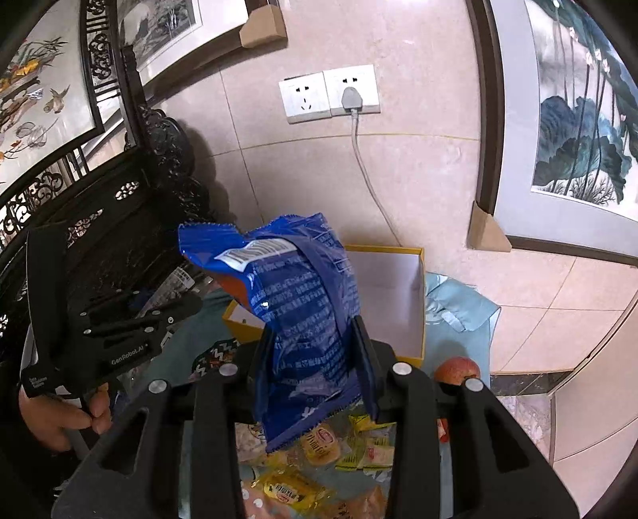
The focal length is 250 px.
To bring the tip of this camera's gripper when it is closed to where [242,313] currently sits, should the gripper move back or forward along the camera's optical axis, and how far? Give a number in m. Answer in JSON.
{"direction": "forward", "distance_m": 0.315}

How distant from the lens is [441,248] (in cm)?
47.4

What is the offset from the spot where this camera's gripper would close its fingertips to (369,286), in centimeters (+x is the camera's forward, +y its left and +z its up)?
(41.1, -11.7, -2.0)

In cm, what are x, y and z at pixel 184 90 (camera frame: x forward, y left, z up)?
(40.5, 30.6, 39.4)

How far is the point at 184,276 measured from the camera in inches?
8.04

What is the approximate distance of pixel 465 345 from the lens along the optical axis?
384 mm

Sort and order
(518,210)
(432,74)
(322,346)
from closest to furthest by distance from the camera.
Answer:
(322,346)
(432,74)
(518,210)

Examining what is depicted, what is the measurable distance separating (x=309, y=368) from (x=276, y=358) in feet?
0.046

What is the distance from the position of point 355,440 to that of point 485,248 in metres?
0.397

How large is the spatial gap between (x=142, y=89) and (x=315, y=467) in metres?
0.825

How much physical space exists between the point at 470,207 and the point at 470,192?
0.102 feet

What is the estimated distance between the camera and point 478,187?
1.146 ft

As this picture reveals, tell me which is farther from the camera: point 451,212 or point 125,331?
point 451,212

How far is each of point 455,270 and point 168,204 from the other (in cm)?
71.1

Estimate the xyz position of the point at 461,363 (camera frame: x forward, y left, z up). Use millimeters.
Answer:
(297, -217, -153)

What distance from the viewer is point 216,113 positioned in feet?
1.416

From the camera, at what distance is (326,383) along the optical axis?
97 millimetres

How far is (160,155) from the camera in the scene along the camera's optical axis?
17.54 inches

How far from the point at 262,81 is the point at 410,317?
542mm

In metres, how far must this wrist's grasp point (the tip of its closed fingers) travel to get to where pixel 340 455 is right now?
0.279

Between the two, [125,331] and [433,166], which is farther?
[433,166]

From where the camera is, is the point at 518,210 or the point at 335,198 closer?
the point at 518,210

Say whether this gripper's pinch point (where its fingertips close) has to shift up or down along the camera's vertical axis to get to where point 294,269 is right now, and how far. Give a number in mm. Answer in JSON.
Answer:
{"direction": "up", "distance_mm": 33}

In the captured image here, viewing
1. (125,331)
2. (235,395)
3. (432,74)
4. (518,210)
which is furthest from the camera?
(518,210)

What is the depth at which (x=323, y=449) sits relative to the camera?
0.269 m

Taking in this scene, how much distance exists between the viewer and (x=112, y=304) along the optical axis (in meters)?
0.166

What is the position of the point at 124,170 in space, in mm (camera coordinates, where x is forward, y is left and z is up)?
(395, 429, 203)
